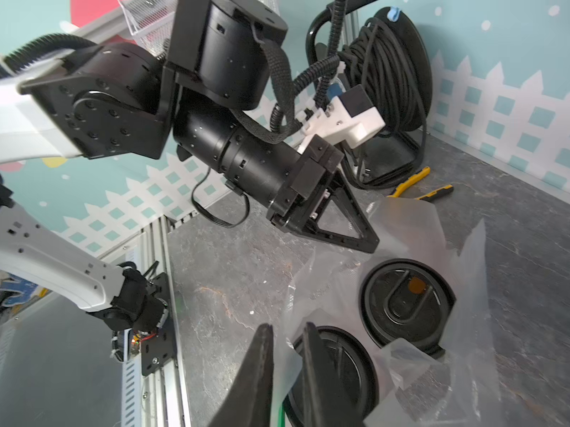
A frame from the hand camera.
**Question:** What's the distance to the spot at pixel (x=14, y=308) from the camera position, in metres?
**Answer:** 0.723 metres

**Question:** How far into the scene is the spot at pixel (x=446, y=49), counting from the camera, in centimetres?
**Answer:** 48.0 centimetres

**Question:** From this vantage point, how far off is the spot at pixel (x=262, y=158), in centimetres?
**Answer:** 19.8 centimetres

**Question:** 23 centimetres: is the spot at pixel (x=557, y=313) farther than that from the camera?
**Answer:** Yes

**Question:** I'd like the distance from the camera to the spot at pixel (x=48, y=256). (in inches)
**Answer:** 12.7 inches

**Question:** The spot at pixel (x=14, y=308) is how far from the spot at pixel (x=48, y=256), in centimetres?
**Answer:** 66.2 centimetres

